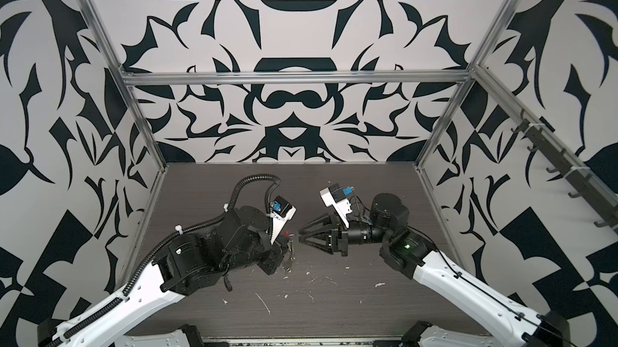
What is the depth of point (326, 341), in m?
0.781
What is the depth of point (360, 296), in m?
0.858
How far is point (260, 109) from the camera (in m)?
1.072
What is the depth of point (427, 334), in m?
0.639
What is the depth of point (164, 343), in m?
0.582
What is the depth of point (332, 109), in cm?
107.2
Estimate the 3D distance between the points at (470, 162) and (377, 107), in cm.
38.6
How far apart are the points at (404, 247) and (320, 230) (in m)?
0.168
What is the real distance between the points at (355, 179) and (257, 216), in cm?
82.4
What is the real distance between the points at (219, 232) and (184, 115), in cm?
79.3
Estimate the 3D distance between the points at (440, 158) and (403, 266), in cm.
78.0
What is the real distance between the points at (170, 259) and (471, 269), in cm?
100.7
